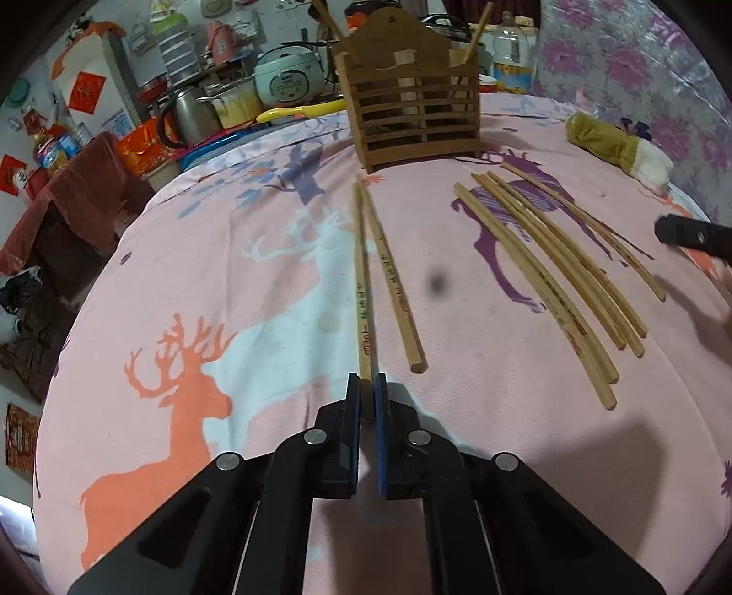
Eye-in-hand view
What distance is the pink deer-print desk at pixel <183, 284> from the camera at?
About 202 mm.
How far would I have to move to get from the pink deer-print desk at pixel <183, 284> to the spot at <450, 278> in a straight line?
About 211 mm.
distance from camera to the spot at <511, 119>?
About 377 mm.
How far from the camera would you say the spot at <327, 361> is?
About 140 mm.
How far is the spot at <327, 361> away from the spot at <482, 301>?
About 92 mm.
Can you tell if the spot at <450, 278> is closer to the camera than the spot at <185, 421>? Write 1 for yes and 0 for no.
0
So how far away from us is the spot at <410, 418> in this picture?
About 94 mm.
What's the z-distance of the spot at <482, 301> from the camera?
About 150 mm.
